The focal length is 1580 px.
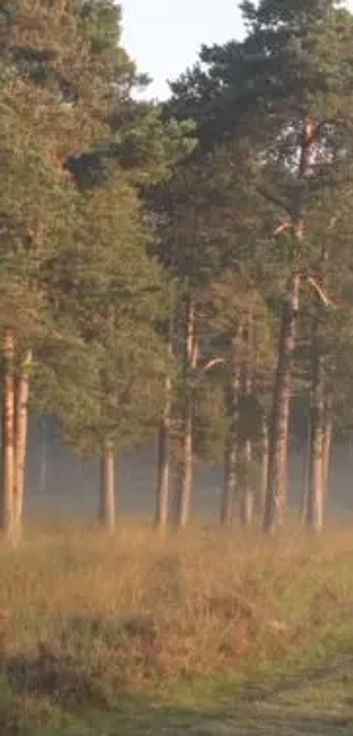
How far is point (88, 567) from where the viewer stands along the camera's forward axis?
2714 centimetres

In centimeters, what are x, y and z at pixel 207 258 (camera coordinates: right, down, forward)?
(84, -296, 4278)

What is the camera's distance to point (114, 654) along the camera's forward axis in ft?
60.3

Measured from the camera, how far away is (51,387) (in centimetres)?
3330

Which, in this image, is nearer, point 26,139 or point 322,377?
point 26,139

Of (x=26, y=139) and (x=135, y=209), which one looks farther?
(x=135, y=209)

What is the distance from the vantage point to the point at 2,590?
77.0 ft

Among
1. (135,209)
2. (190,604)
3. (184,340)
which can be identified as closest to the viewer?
(190,604)

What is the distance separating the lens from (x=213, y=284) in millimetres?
44708

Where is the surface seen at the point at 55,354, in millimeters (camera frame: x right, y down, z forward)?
(-2495, -287, 32802)

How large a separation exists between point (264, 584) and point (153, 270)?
13592 mm

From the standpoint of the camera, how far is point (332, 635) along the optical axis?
24361 mm

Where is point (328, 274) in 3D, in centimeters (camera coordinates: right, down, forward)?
(426, -262, 4419)

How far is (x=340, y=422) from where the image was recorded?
2208 inches

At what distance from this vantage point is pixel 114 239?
35447 mm

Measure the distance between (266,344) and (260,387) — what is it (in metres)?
4.08

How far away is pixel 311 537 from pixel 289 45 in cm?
1198

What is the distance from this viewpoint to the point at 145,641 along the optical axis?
1949cm

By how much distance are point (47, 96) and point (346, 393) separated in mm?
25097

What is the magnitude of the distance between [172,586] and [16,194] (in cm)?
733

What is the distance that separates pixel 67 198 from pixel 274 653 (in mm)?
10646

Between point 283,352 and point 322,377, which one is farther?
point 322,377

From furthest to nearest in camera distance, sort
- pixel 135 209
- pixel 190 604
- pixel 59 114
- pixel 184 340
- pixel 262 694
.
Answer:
pixel 184 340 > pixel 135 209 > pixel 59 114 > pixel 190 604 > pixel 262 694
